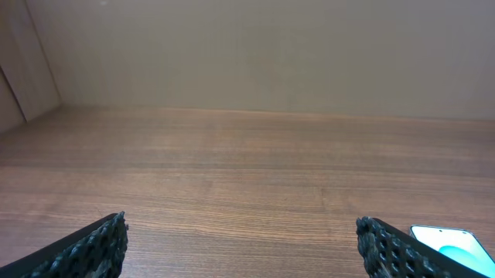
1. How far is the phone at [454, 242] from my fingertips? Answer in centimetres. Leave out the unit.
31.7
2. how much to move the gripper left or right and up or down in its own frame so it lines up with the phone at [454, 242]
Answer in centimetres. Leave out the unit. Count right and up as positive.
(23.9, -16.0)
